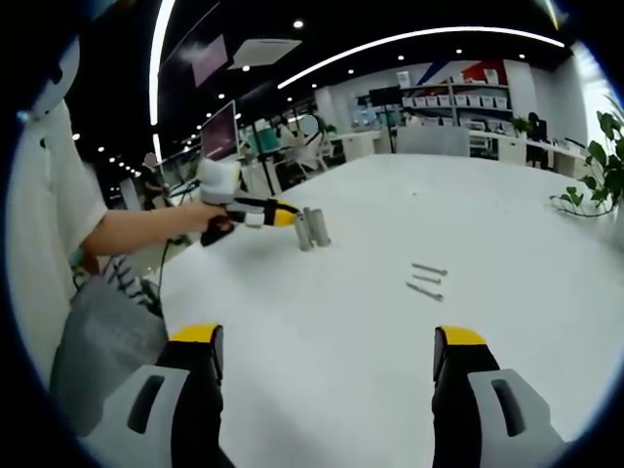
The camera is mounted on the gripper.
What distance separates the spot at (x=476, y=204) from the camera? Tell me briefly.
Answer: The depth of the spot at (x=476, y=204) is 36.8 centimeters.
What distance separates the spot at (x=323, y=292) from the camera? Tell me briefly.
Answer: The depth of the spot at (x=323, y=292) is 26.7 centimeters.
What distance separates the spot at (x=301, y=391) from the camera? Tell me briefly.
Answer: The depth of the spot at (x=301, y=391) is 15.2 centimeters.
What distance separates the spot at (x=190, y=158) from the camera? Tell me briefly.
Answer: The depth of the spot at (x=190, y=158) is 415.1 centimeters.
What distance separates the spot at (x=220, y=376) from the camera? Tell me briefly.
Answer: The depth of the spot at (x=220, y=376) is 7.5 centimeters.
What distance separates the spot at (x=394, y=304) from the camera? Tell me briefly.
Answer: The depth of the spot at (x=394, y=304) is 21.9 centimeters.
What depth does the camera see the spot at (x=467, y=246) at? Tell me briefly.
Answer: In this image, the depth of the spot at (x=467, y=246) is roughly 26.6 centimeters.
